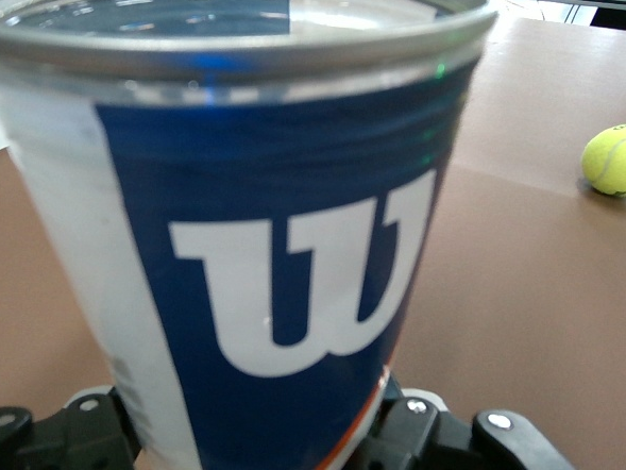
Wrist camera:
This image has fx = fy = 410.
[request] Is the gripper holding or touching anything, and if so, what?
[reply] A Wilson tennis ball can
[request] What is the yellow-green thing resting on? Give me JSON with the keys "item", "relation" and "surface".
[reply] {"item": "yellow-green ball", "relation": "on", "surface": "brown tabletop"}
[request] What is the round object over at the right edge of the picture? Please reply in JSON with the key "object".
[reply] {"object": "tennis ball"}
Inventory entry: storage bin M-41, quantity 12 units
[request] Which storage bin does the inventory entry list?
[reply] M-41
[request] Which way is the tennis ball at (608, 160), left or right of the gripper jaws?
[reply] With the gripper as reference, the tennis ball at (608, 160) sits to the right.
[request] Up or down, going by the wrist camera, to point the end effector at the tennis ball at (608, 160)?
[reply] For the jaws to point directly at the tennis ball at (608, 160), the camera frame direction is up.
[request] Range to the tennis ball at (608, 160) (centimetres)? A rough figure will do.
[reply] From where the picture was taken, the tennis ball at (608, 160) is about 36cm away.
